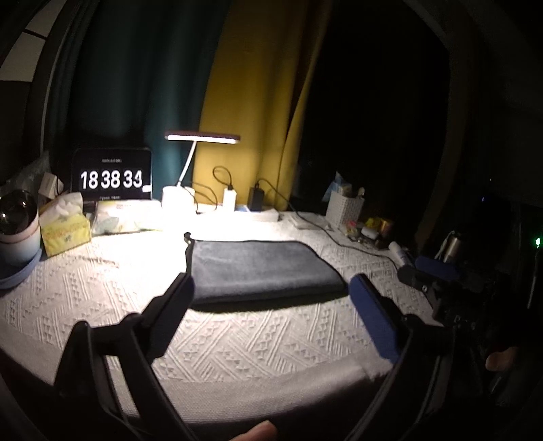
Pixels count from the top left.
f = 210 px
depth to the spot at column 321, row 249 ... 546 mm
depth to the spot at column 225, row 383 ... 182 mm
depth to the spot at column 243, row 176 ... 632 mm
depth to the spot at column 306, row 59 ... 473 mm
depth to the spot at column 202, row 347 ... 223 mm
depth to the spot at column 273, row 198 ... 702 mm
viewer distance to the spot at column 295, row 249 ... 500 mm
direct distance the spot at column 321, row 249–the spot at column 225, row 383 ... 425 mm
